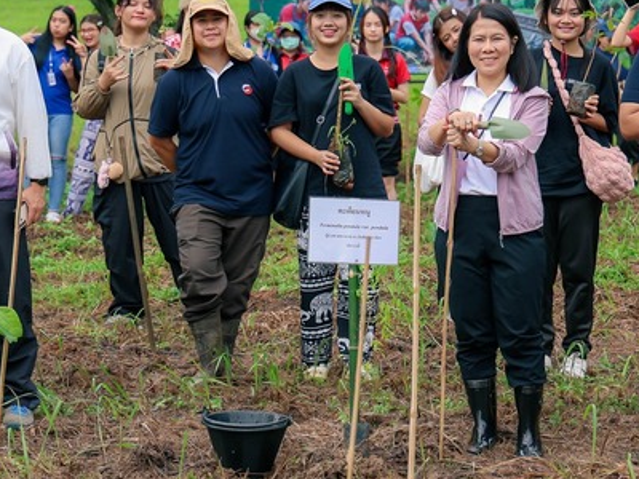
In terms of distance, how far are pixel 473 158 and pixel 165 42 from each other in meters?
3.05

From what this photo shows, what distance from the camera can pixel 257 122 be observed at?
723 cm

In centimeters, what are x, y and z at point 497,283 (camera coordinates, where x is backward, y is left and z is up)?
(-586, -67, -16)

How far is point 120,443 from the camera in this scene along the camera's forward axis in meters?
6.30

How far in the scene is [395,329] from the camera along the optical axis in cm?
850

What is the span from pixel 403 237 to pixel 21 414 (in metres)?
5.16

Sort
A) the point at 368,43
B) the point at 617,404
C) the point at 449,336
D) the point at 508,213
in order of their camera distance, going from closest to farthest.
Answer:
the point at 508,213
the point at 617,404
the point at 449,336
the point at 368,43

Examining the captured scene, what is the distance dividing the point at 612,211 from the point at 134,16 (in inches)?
213

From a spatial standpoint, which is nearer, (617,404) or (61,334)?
(617,404)

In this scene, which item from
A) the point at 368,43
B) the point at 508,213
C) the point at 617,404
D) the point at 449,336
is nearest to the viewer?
the point at 508,213

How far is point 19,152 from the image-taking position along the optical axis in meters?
6.47

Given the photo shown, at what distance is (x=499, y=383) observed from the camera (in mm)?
7180

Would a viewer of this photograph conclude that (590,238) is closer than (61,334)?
Yes

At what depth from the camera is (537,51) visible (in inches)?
276

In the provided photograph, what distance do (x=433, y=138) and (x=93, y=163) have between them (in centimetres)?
610

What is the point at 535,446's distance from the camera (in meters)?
5.90

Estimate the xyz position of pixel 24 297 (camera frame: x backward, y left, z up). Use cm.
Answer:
(-672, 124, -24)

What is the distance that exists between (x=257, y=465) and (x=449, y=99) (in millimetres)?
1533

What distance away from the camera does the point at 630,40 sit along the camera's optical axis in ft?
40.1

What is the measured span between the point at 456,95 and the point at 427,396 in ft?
5.33

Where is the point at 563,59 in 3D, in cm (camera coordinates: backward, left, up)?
(-742, -117, 86)

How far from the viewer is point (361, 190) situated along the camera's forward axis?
738cm

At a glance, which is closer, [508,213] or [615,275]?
[508,213]
